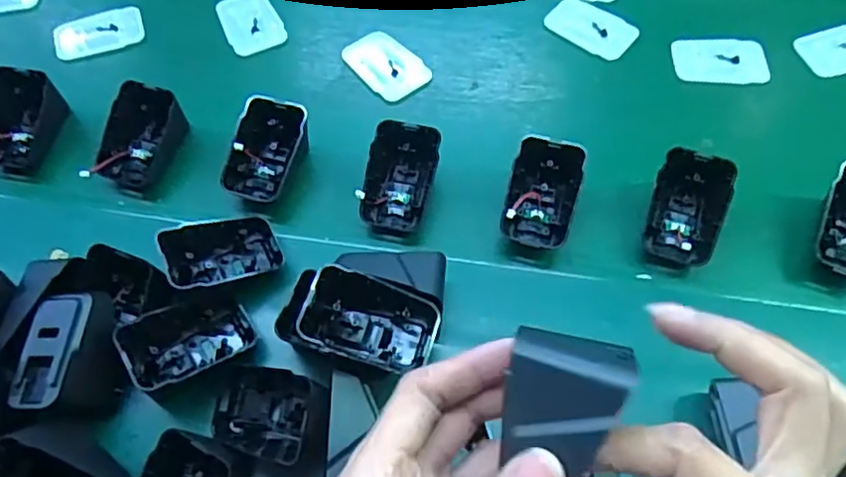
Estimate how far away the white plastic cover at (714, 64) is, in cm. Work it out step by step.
Endpoints: (672, 61), (766, 61)
True size ≈ 7.3 cm
Size in pixels = 766 - 672 = 94 px
Focal length ≈ 640 px
Depth = focal length × true size / size in pixels = 640 × 7.3 / 94 = 49.7 cm
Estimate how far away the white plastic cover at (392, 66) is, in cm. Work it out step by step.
Endpoints: (360, 38), (413, 92)
True size ≈ 6.0 cm
Size in pixels = √((413 - 360)² + (92 - 38)²) = 76 px
Depth = focal length × true size / size in pixels = 640 × 6.0 / 76 = 50.5 cm
